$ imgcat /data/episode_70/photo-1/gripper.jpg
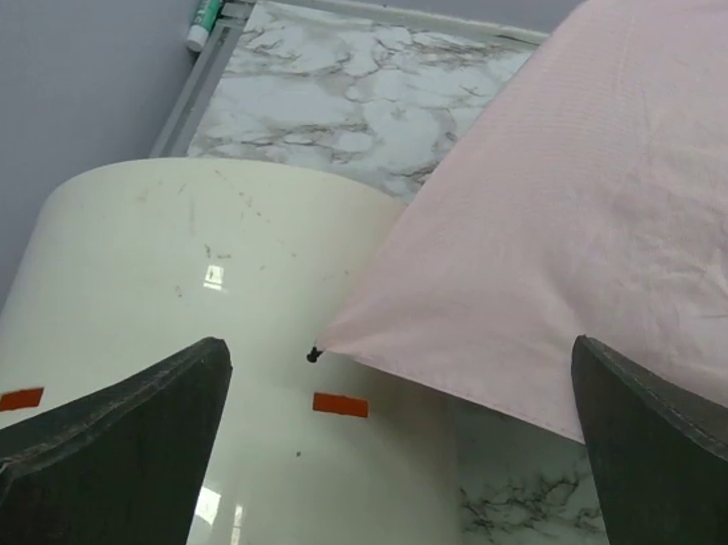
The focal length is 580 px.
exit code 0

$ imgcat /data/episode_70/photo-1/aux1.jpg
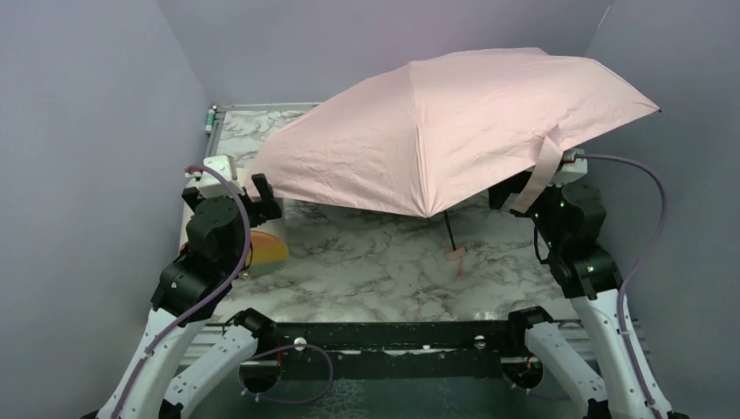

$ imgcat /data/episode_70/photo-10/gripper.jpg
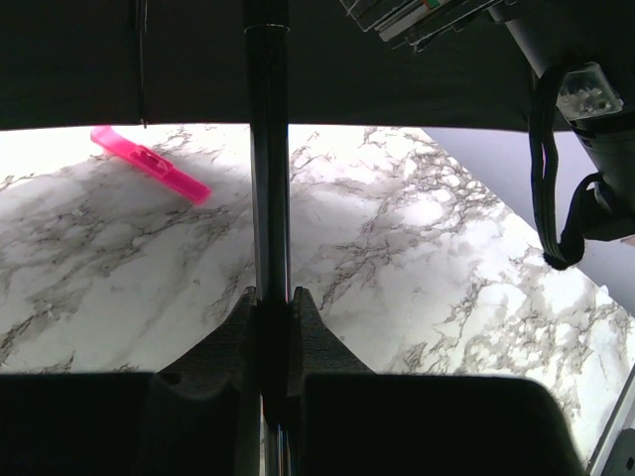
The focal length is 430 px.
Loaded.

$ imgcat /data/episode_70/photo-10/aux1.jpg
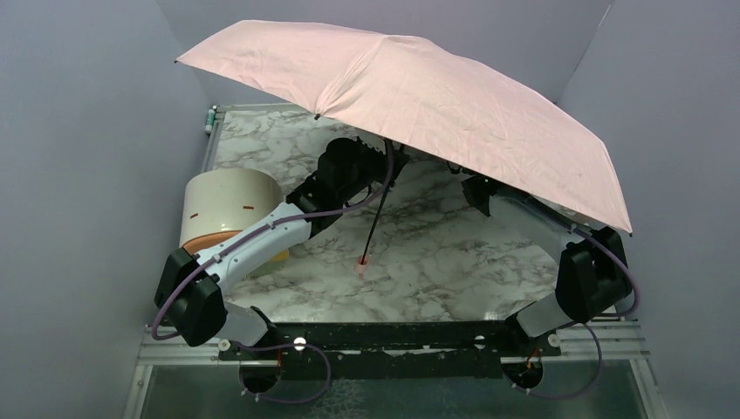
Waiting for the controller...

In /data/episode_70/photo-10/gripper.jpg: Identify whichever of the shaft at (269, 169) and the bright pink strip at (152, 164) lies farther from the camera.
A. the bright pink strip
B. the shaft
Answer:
A
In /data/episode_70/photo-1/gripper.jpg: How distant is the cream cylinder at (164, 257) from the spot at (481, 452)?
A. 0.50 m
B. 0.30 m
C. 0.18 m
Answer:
B
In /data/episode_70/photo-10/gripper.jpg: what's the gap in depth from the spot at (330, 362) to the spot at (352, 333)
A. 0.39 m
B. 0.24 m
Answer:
A
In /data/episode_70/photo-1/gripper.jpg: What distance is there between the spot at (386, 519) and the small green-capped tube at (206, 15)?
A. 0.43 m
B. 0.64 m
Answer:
B
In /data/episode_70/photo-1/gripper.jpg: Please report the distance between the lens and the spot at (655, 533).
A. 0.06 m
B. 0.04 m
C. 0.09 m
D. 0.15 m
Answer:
C
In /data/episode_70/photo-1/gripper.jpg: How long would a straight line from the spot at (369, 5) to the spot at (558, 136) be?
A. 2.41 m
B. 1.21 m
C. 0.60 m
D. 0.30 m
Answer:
C
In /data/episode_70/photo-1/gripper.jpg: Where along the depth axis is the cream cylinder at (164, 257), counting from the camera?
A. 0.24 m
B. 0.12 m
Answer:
A
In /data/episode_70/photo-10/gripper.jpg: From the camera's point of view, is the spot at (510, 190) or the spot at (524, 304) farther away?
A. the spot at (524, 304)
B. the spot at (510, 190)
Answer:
B
